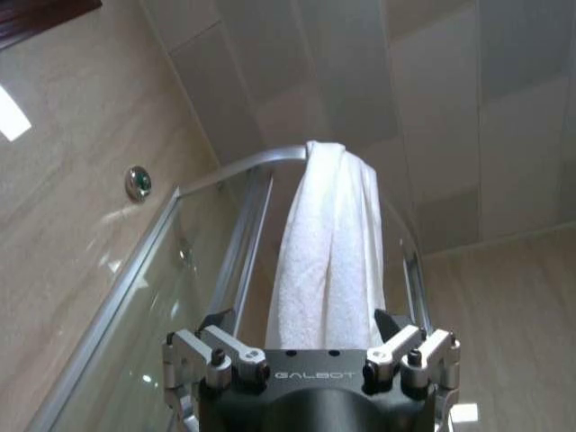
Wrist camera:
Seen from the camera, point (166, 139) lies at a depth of 119cm.
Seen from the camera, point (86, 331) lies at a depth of 78cm.
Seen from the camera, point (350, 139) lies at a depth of 132cm.
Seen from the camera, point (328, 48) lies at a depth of 115cm.
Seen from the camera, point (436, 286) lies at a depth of 144cm.
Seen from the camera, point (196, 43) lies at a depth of 122cm.
